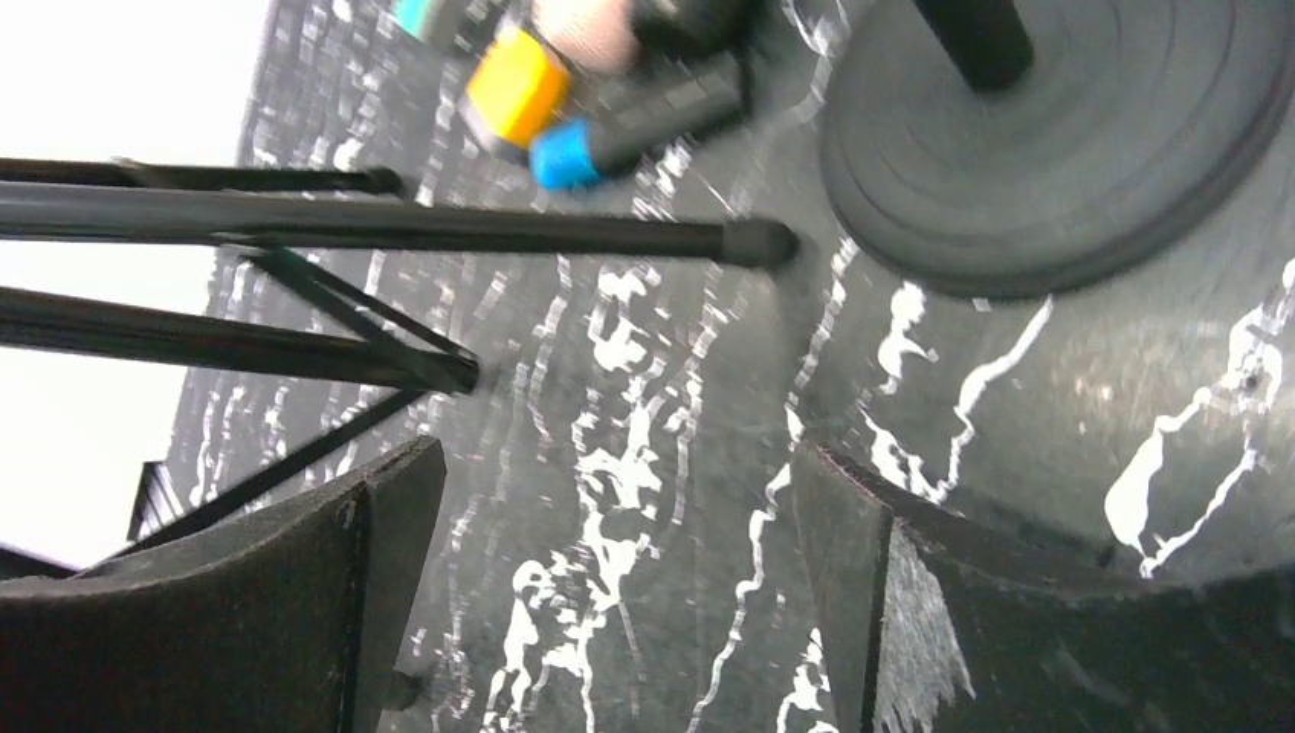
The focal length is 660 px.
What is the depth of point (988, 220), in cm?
17.0
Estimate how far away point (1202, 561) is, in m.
0.147
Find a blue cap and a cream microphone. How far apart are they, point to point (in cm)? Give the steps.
Blue cap: pixel (564, 168), depth ≈ 28.8 cm
Cream microphone: pixel (605, 54), depth ≈ 26.4 cm
Offset in the image plane ≈ 4.3 cm
Depth offset = 28.8 - 26.4 = 2.4 cm
Total distance = √(offset in the image plane² + depth offset²) = √(4.3² + 2.4²) = 4.9 cm
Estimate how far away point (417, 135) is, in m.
0.407
